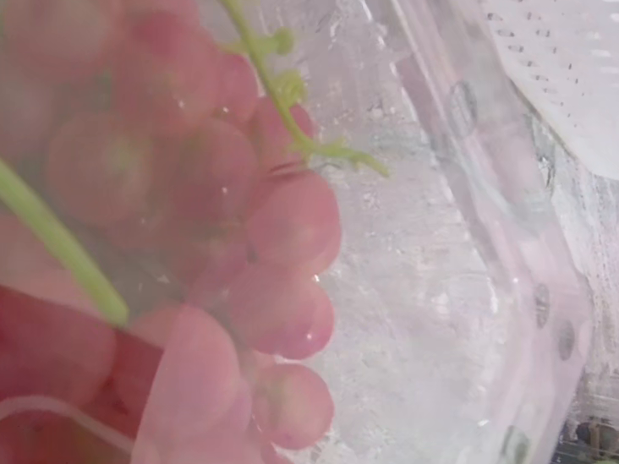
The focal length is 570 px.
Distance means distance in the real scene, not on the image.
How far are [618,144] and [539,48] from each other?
0.08 meters

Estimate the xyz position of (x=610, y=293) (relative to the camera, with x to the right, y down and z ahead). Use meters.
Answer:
(0.175, 0.036, 0.384)

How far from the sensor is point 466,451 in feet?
0.86

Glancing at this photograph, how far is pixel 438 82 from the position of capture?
9.25 inches

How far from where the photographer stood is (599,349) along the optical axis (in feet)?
1.24

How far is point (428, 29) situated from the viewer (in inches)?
8.99

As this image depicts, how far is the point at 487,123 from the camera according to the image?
264 mm

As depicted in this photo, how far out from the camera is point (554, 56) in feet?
0.74

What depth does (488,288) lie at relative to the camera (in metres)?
0.27

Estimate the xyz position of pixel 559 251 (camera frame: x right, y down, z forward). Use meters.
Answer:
(0.124, 0.010, 0.326)

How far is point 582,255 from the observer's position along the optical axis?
348 millimetres

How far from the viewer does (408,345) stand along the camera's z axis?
22.7 cm

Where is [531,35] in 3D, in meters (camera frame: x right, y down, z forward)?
(0.074, -0.063, 0.219)
